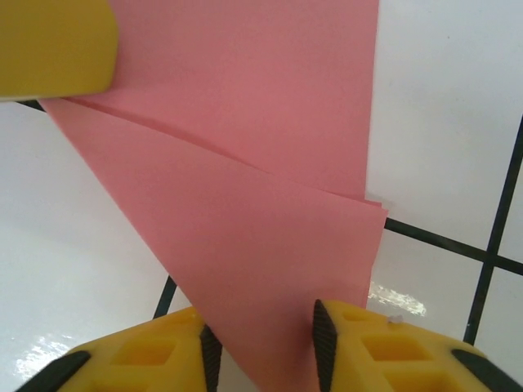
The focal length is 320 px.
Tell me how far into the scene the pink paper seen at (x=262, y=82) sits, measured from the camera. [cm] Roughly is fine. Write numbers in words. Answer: eleven centimetres
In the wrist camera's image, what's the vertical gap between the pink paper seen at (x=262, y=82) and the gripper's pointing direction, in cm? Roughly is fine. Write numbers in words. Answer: up by six centimetres
